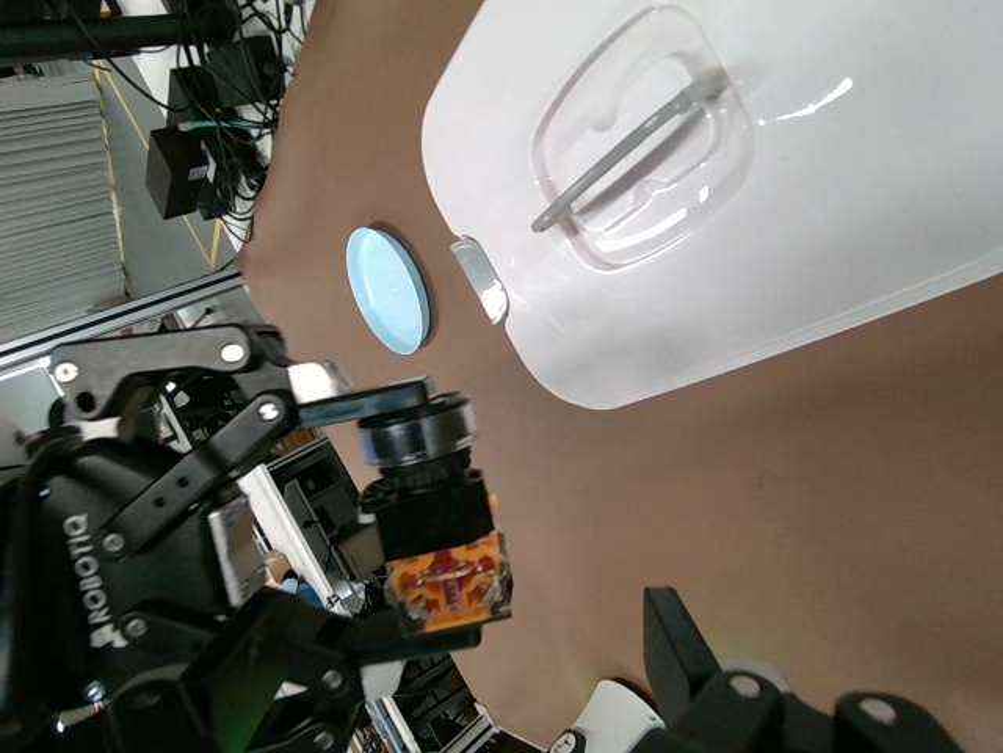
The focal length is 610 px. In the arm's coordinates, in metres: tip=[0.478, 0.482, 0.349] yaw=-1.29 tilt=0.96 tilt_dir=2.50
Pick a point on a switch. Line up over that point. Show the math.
Switch: at (436, 526)
Where the gripper would land: (810, 339)
Gap right in the image ≈ -0.024 m
Gap up in the image ≈ 0.002 m
Image right, in the arm's axes = (cos(yaw), sin(yaw)) = (cos(-1.29), sin(-1.29)) = (0.277, -0.961)
Image up, in the arm's axes = (-sin(yaw), cos(yaw)) = (0.961, 0.277)
Move = gap right × image right + gap up × image up = -0.024 × (0.277, -0.961) + 0.002 × (0.961, 0.277) = (-0.005, 0.024) m
New position = tip + move = (0.478, 0.482) + (-0.005, 0.024) = (0.473, 0.506) m
Distance to move = √((-0.005)² + 0.024²) = 0.025 m
Lined up before the move (within 0.02 m)? 0.025 ≥ 0.02, so no
